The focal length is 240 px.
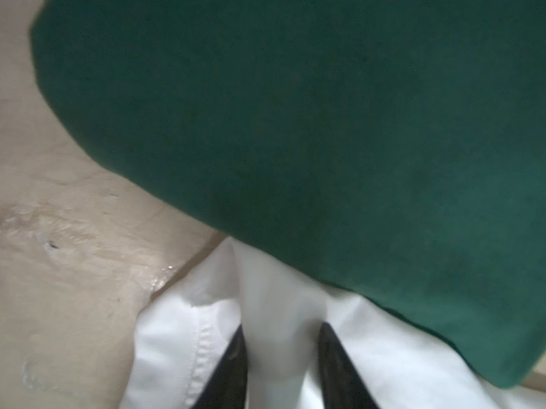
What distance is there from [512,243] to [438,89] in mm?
72

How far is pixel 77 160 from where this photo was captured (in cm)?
10.7

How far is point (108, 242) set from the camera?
0.372 ft

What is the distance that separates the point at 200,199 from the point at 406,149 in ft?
0.291

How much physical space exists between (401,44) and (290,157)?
2.25 inches

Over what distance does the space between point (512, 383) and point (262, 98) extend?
183 mm

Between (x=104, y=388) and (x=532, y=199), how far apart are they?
0.711 ft

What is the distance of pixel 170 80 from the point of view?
0.315 ft

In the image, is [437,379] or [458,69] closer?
[458,69]

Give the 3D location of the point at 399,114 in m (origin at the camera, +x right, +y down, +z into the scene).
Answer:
(0.051, -0.034, 0.091)

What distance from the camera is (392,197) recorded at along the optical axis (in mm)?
98

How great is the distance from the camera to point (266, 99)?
0.093 meters

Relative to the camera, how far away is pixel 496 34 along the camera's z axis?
83 millimetres

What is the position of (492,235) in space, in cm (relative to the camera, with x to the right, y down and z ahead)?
(9.6, 1.3, 9.8)

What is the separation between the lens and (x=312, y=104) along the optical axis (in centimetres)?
9.2

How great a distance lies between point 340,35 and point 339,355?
10.3cm

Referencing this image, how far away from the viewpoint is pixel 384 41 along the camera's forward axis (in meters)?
0.084

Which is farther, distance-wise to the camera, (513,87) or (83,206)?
(83,206)

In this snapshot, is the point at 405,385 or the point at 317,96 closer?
the point at 317,96

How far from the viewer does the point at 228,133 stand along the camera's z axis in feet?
0.321

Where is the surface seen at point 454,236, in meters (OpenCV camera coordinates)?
(0.079, 0.013, 0.099)
